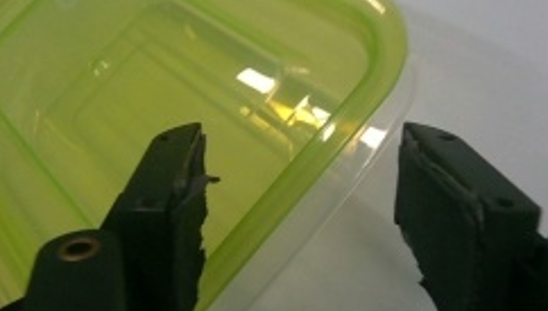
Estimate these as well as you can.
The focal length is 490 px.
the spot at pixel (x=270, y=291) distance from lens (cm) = 15
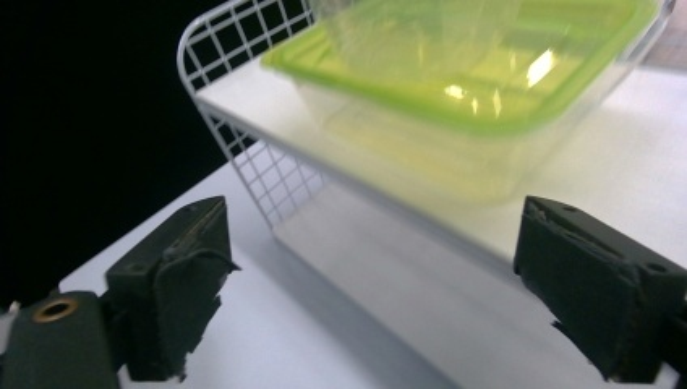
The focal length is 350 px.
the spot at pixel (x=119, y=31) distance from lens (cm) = 94
